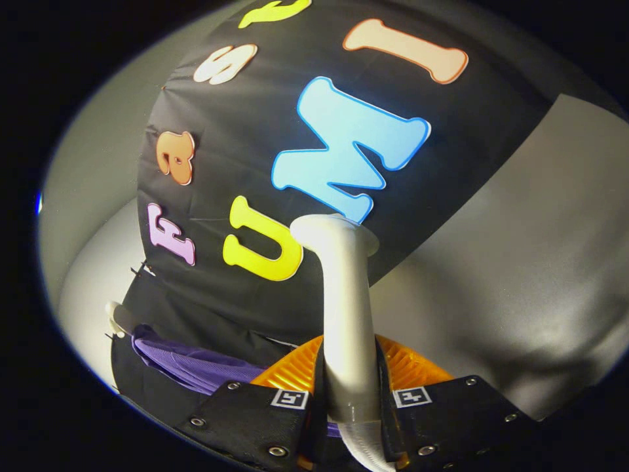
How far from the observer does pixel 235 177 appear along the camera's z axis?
58.5cm

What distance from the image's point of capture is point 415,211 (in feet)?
1.542

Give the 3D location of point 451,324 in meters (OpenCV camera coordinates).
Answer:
(0.133, 0.101, 0.165)

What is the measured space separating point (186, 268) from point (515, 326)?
1.117 metres

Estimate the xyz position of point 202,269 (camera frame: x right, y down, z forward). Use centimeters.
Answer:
(-50.3, 15.9, 85.7)

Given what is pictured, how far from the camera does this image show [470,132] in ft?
1.050

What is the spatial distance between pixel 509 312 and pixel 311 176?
19.60 inches

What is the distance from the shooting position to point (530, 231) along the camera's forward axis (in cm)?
11.2

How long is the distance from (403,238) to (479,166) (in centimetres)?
28.6

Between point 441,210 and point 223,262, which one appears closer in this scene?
point 441,210

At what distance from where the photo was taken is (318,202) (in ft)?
1.793

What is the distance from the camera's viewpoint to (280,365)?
9.2cm

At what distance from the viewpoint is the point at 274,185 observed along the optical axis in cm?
56.1

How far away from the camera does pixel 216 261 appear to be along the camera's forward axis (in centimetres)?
80.8

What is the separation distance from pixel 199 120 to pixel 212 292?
82.1 centimetres

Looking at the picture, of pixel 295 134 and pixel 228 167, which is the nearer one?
pixel 295 134

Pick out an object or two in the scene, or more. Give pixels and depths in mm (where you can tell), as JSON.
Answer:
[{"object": "pale wall", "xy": [94, 164]}, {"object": "purple garment", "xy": [198, 364]}, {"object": "white hanger", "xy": [118, 319]}, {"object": "plain grey booth wall", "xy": [546, 262]}, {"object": "garment steamer", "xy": [346, 314], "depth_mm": 114}, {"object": "black cloth wall", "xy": [251, 131], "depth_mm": 489}]

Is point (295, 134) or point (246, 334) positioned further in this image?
point (246, 334)
